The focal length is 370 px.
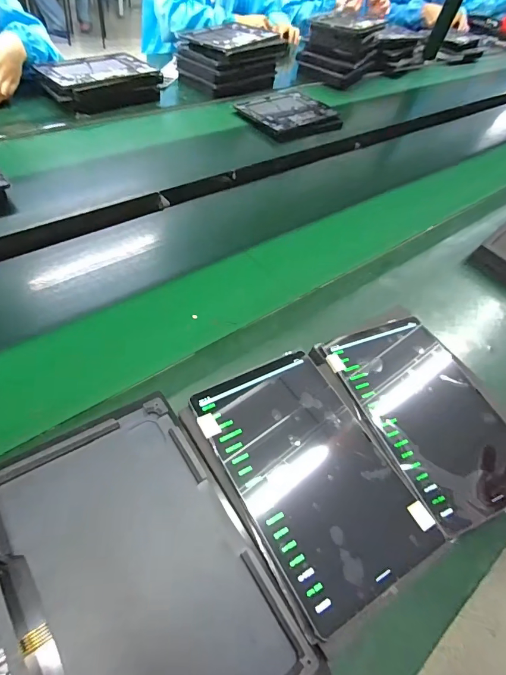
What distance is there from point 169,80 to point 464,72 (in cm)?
135.8

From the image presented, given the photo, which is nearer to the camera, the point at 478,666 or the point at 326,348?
the point at 326,348

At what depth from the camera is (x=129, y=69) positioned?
91.5 cm

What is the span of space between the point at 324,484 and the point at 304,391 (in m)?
0.110

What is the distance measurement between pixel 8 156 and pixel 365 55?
1.148m

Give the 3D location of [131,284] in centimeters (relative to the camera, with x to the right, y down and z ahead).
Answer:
(-18.9, -7.8, 56.2)

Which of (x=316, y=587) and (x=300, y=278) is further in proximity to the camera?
(x=300, y=278)

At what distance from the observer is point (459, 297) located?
2.258 ft

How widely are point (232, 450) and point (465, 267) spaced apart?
1.923 feet

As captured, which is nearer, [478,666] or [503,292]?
[503,292]

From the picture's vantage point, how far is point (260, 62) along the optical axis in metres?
1.098

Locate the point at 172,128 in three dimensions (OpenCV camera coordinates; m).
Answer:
(-0.210, -0.519, 0.964)

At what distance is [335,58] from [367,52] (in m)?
0.171

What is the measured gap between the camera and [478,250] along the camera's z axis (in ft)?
2.467

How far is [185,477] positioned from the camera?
0.361 meters

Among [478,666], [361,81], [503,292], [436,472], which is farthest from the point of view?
[361,81]

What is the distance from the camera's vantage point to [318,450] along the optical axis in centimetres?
40.6

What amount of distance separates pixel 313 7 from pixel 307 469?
6.377ft

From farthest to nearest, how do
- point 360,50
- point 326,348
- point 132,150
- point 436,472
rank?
point 360,50 > point 132,150 > point 326,348 > point 436,472

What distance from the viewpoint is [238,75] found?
1.071 metres

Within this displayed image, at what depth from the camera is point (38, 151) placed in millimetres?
772

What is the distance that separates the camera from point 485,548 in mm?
420

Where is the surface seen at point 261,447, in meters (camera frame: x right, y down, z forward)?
(0.007, 0.119, 0.395)
